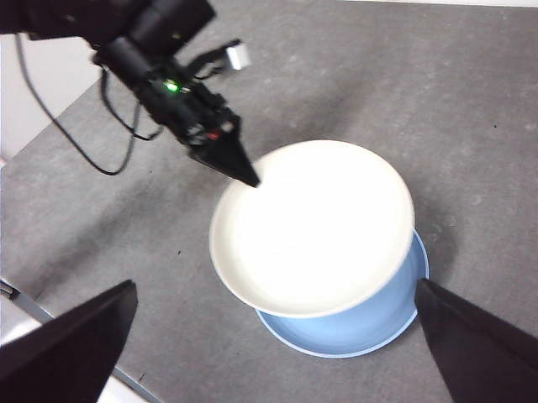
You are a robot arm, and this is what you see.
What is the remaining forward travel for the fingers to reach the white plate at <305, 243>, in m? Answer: About 0.225 metres.
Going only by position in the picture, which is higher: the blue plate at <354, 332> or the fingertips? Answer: The fingertips are higher in the picture.
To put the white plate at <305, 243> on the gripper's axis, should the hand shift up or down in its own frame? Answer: The gripper should go down.
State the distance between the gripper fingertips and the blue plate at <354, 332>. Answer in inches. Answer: Looks like 12.0 inches.
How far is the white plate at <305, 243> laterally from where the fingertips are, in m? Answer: That's 0.029 metres right.
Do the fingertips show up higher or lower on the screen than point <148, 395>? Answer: The fingertips are higher in the image.
